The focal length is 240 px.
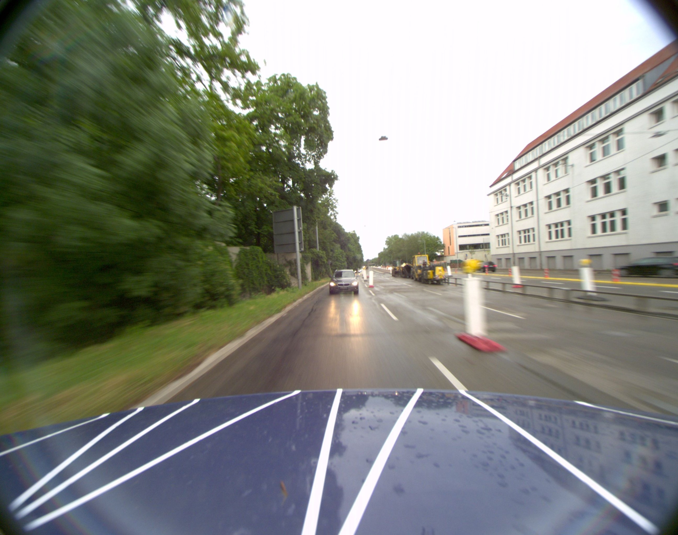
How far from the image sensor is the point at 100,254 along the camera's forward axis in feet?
14.8

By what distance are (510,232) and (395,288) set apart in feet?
104

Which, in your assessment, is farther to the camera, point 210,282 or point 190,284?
point 210,282

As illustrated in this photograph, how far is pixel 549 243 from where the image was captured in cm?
3110

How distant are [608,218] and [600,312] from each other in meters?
25.2

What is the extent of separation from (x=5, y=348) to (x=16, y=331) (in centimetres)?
38

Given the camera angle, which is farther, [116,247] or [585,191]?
[585,191]

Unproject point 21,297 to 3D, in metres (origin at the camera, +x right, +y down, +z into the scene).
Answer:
(-6.42, 0.55, 4.80)

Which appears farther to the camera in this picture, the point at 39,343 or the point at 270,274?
the point at 270,274

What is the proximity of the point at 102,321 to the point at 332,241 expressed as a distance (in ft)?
176

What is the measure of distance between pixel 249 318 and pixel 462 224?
83.0m

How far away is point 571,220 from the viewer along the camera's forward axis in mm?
27769

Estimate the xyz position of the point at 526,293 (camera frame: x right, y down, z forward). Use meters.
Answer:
(10.37, 1.31, 13.23)

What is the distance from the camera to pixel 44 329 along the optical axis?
16.9 feet

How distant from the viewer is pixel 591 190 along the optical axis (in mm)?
25592

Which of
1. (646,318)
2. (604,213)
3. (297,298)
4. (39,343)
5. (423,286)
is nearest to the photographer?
(39,343)

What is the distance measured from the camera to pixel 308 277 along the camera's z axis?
2754 cm

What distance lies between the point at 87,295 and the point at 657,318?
1651 centimetres

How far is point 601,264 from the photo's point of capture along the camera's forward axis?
24746 mm

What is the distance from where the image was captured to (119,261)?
221 inches

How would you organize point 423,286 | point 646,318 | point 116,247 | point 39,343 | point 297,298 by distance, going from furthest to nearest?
point 423,286 → point 297,298 → point 646,318 → point 39,343 → point 116,247

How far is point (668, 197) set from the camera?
19.0 m

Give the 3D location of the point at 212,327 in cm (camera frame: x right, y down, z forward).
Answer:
(-325, 146, 602)
